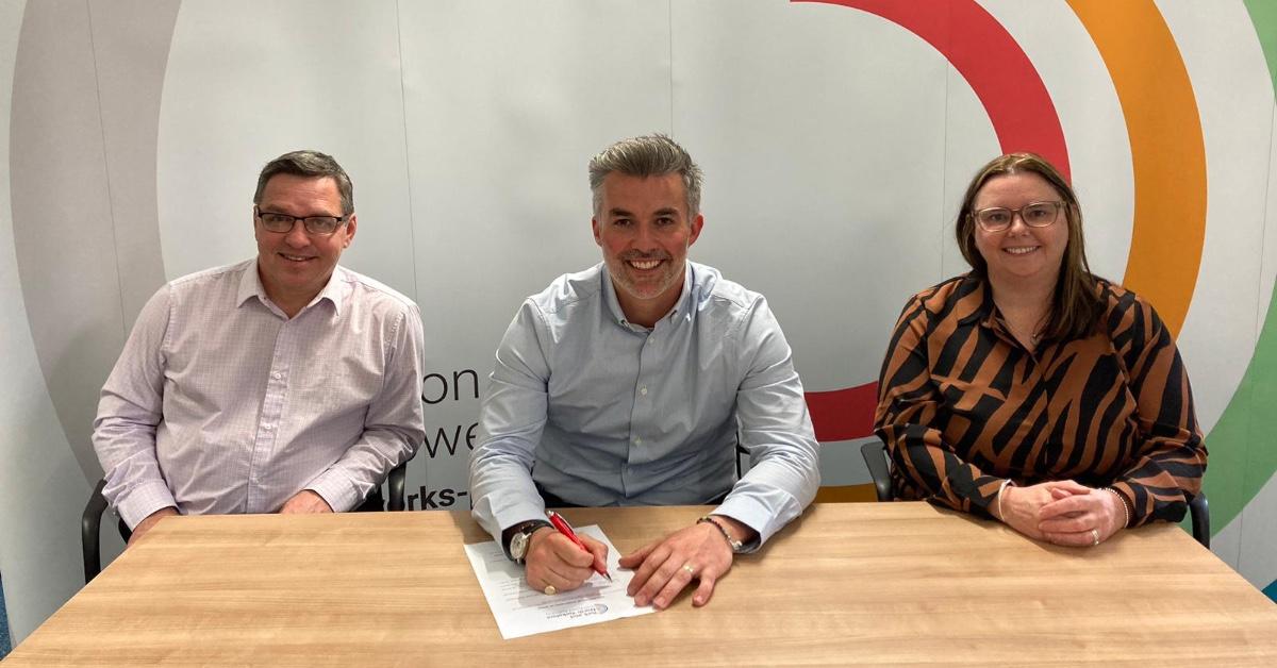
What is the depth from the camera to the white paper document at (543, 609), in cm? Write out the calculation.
Edge pixels: (465, 545), (653, 612)
Physical size across the view ≈ 34.9 cm
Apparent size = √((653 − 465)² + (612 − 545)²) = 200 px
Focal length ≈ 820 px
Distance from the camera = focal length × physical size / apparent size = 820 × 34.9 / 200 = 143.1 cm
